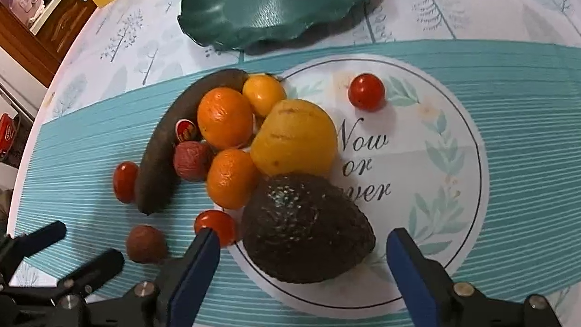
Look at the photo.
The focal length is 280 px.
Input: If a grayscale depth render shows close things white and distant things black, which would be whiter, the dark bumpy avocado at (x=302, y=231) or the tangerine at (x=223, y=113)?
Output: the dark bumpy avocado
Input: If a depth cutoff kept only the closer of the tangerine at (x=223, y=113) and the dark bumpy avocado, would the tangerine at (x=223, y=113) be kept?
Output: no
